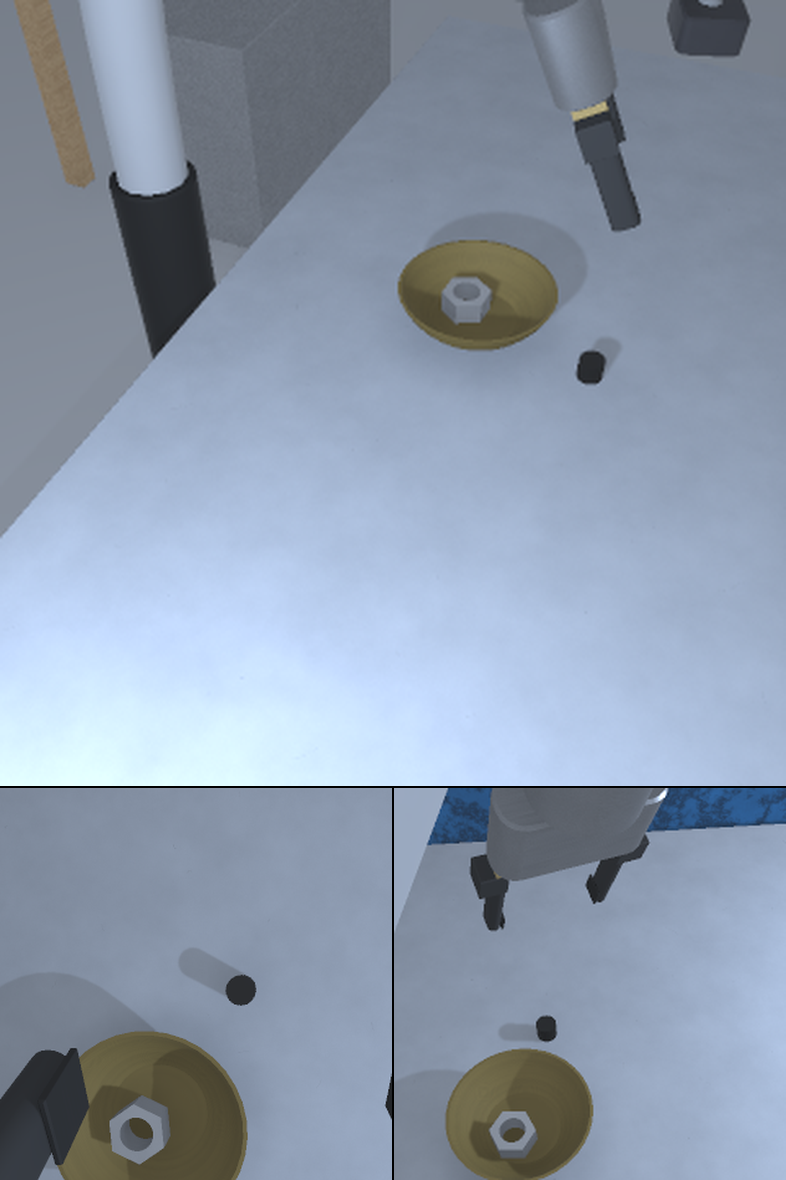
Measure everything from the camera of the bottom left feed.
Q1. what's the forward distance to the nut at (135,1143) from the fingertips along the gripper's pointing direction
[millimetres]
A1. ~132mm

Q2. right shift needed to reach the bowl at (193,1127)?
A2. no

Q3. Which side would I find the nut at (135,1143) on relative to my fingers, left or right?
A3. left

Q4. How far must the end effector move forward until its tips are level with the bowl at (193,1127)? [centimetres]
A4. ~14.3cm

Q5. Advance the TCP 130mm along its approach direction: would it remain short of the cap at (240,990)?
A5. yes

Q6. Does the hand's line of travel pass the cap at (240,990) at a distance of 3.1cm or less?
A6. no

